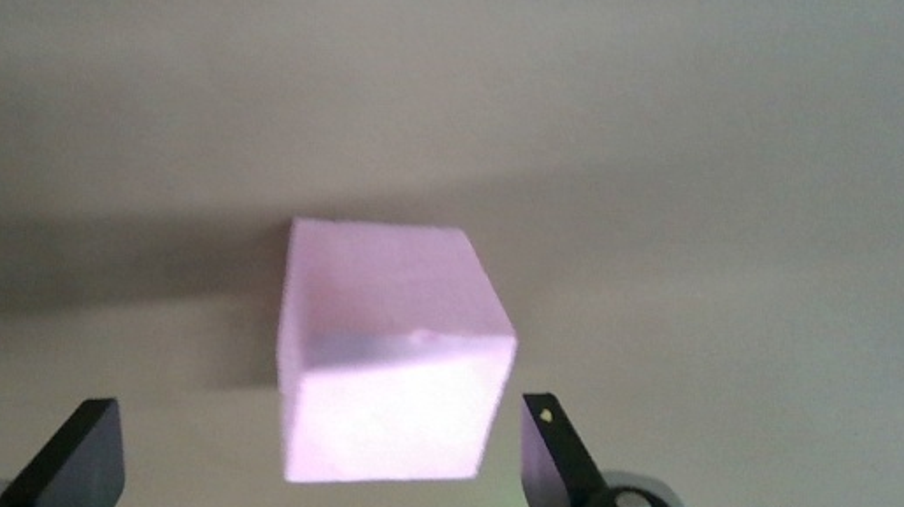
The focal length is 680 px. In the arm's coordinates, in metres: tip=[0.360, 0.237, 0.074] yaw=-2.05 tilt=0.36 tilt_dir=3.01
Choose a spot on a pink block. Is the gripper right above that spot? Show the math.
Pink block: at (395, 337)
Where the gripper would land: (314, 331)
Gap right in the picture ≈ 0.022 m
Gap up in the picture ≈ -0.001 m
Picture right, in the arm's axes = (cos(yaw), sin(yaw)) = (cos(-2.05), sin(-2.05)) = (-0.461, -0.887)
Picture up, in the arm's axes = (-sin(yaw), cos(yaw)) = (0.887, -0.461)
Move = gap right · picture right + gap up · picture up = 0.022 · (-0.461, -0.887) + (-0.001) · (0.887, -0.461) = (-0.011, -0.019) m
Goal = tip + move = (0.360, 0.237) + (-0.011, -0.019) = (0.349, 0.218) m
Distance to move = √((-0.011)² + (-0.019)²) = 0.022 m
Lined up (within 0.02 m)? 0.022 ≥ 0.02, so no
